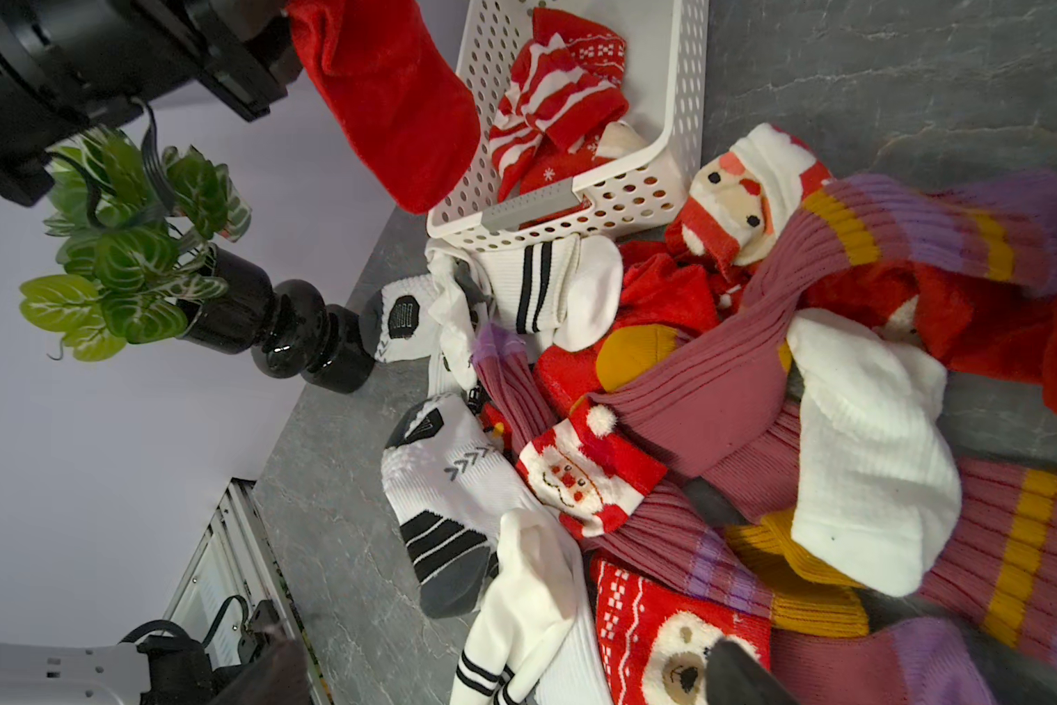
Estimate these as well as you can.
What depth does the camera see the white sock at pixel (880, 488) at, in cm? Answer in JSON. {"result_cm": 20.8}
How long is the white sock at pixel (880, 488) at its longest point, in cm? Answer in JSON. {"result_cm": 10.8}
